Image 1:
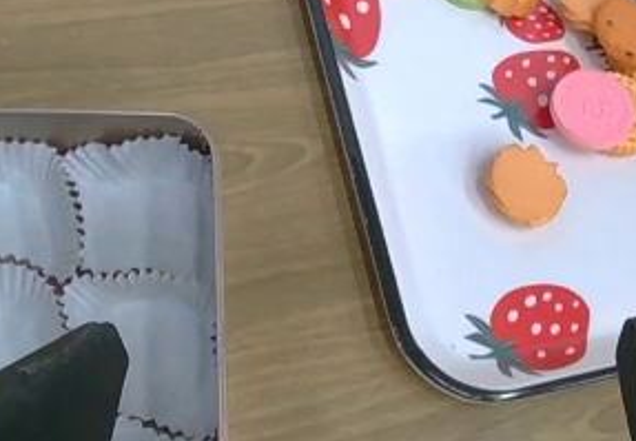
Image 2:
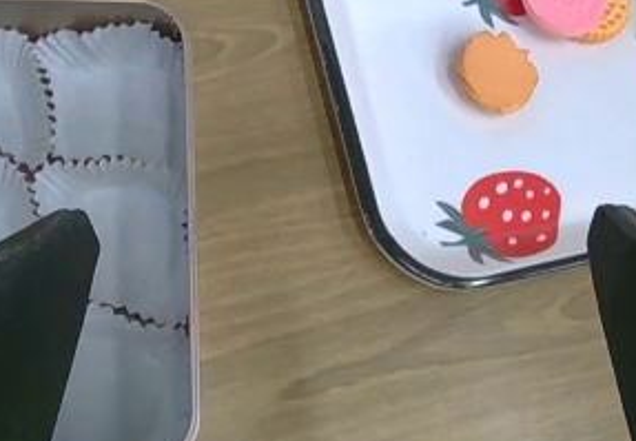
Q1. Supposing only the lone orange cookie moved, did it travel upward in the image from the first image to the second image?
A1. yes

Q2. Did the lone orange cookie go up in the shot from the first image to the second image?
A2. yes

